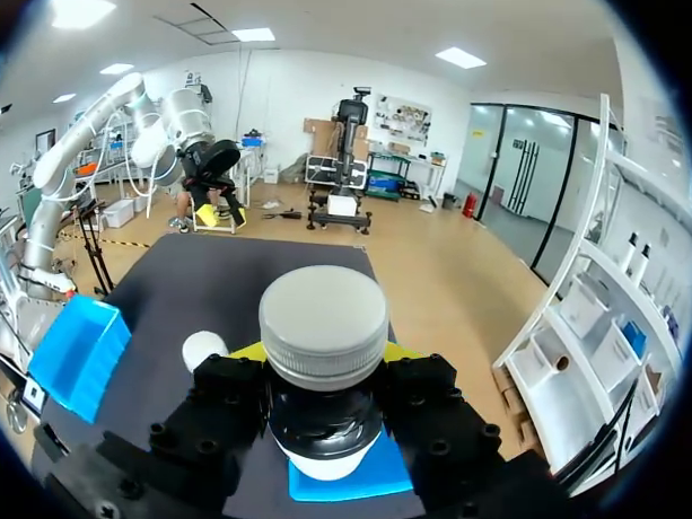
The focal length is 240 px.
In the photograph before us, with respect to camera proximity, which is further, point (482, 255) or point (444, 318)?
point (482, 255)

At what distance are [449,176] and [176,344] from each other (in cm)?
502.6

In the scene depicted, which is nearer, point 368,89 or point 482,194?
point 368,89

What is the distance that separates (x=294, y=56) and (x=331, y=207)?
118.26 inches

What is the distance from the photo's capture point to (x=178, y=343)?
0.346m

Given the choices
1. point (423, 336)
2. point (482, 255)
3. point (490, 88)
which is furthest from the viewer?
point (490, 88)

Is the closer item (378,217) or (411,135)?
(378,217)

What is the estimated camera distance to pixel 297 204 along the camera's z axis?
304.6 centimetres

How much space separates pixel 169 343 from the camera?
33.8 cm

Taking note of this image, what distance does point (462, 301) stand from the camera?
1860mm

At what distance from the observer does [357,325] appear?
0.069m

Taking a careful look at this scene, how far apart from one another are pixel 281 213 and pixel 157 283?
93.08 inches

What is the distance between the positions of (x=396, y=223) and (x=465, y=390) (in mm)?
2259

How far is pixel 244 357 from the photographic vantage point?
84 mm

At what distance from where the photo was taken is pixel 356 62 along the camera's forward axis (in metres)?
3.084

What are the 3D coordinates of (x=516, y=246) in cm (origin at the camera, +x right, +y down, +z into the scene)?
(255.5, -17.6, 290.7)

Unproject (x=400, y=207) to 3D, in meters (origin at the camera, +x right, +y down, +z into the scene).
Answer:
(0.849, -0.815, 3.606)

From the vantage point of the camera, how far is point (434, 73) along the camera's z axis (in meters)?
3.167

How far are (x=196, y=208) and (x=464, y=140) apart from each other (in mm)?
5035

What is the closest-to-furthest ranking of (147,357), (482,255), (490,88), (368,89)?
(147,357), (368,89), (482,255), (490,88)

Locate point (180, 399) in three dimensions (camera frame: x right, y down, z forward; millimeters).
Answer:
(-255, 224, 257)

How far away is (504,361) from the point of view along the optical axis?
1176 millimetres

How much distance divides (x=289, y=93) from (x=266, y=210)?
7.465 ft
